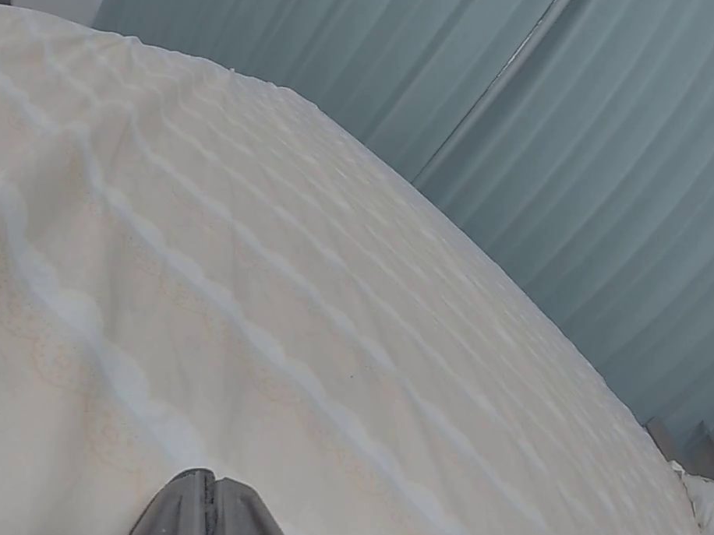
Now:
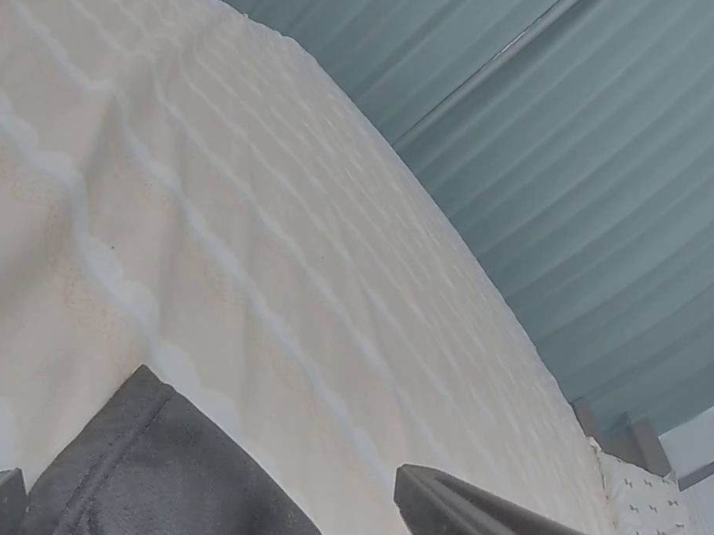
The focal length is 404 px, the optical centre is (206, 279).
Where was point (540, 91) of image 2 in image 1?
[559, 96]
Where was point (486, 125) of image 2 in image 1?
[509, 144]
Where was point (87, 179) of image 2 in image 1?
out of view
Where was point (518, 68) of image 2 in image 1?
[532, 76]
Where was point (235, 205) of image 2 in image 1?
[205, 330]
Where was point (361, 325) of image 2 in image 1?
[413, 469]
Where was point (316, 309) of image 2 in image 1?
[343, 475]
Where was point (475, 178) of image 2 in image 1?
[506, 202]
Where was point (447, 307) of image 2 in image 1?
[512, 376]
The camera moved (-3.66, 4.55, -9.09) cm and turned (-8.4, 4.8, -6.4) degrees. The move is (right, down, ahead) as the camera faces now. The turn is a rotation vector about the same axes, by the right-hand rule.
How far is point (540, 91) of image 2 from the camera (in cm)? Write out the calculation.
In image 1: (559, 96)
Lens distortion: too large to triangulate
Estimated depth ≈ 102.3 cm
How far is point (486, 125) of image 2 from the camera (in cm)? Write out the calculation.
In image 1: (509, 144)
Lens distortion: too large to triangulate
Estimated depth ≈ 115.1 cm
